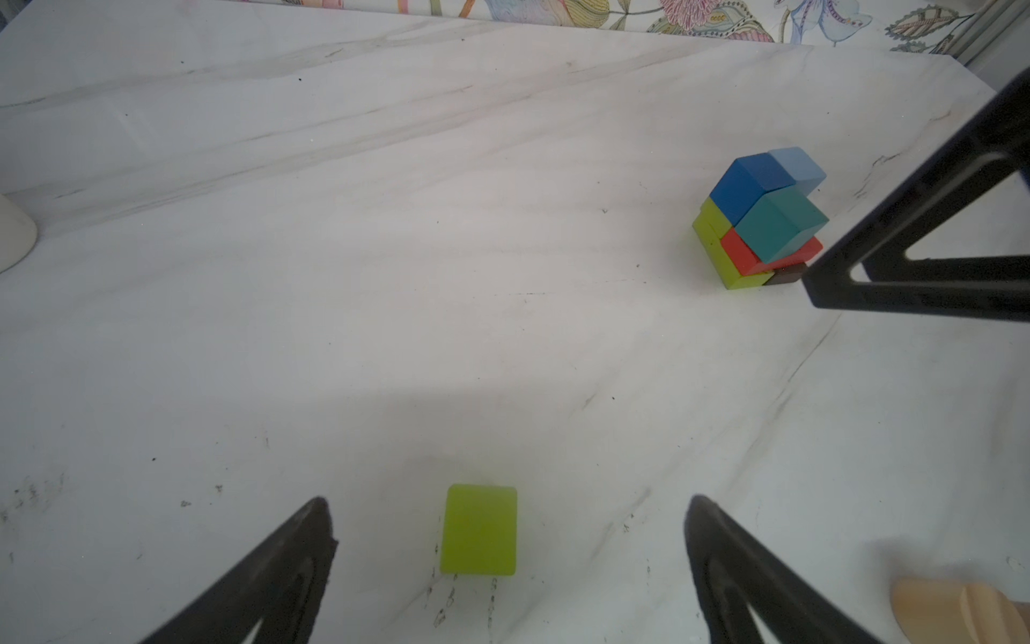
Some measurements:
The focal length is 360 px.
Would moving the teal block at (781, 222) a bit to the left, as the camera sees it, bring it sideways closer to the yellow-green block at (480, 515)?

Yes

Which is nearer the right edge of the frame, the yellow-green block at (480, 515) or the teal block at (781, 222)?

The teal block

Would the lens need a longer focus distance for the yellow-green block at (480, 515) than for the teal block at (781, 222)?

No

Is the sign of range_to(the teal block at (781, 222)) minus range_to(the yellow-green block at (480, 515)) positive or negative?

Positive

